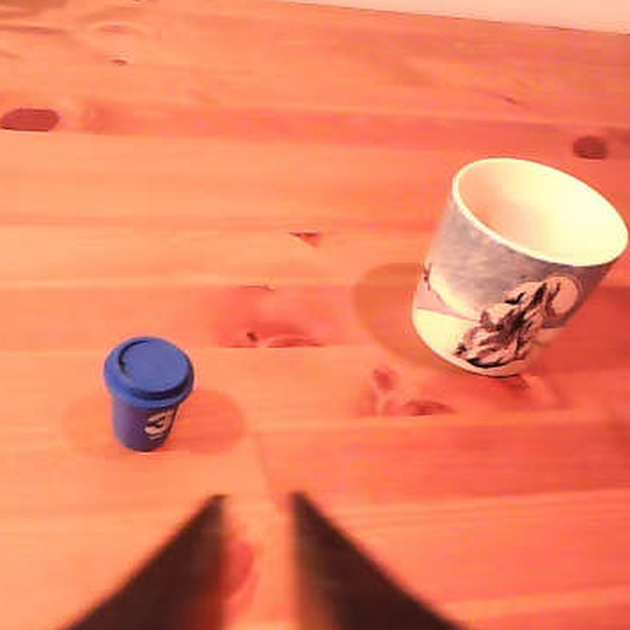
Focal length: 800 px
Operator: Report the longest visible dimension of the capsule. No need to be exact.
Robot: ~0.05 m
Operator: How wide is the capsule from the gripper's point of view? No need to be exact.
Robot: ~0.03 m
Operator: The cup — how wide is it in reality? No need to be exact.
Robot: ~0.07 m
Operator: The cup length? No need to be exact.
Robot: ~0.11 m
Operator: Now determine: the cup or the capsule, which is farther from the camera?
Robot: the cup
